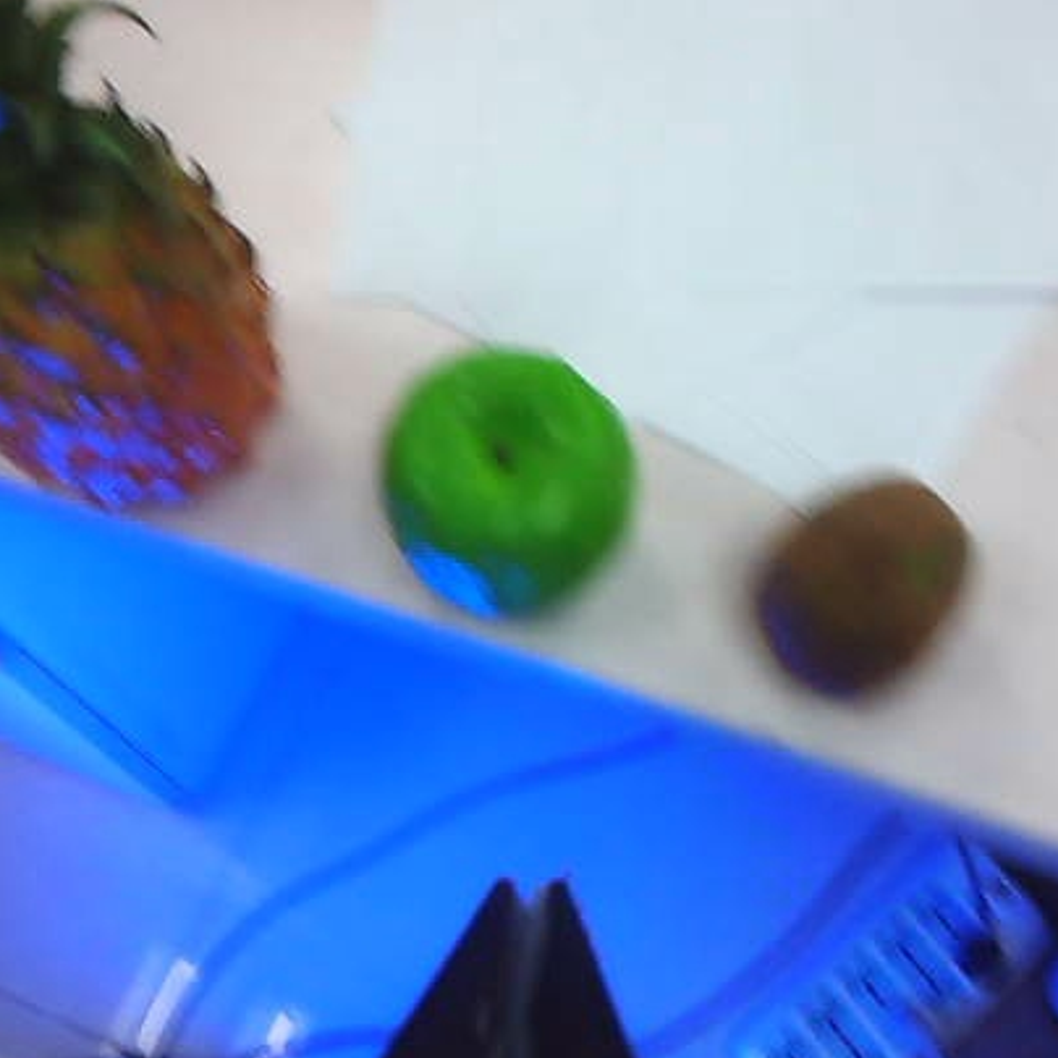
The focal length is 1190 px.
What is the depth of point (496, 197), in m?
0.490
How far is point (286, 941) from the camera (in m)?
1.060
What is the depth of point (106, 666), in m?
0.913
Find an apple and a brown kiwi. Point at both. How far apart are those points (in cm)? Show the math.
Apple: pixel (509, 462), depth ~ 35.2 cm
Brown kiwi: pixel (860, 582), depth ~ 34.5 cm
Offset across the image ~ 10.8 cm
Depth offset = 35.2 - 34.5 = 0.7 cm
Total distance = sqrt(offset across the image**2 + depth offset**2) = sqrt(10.8**2 + 0.7**2) = 10.8 cm
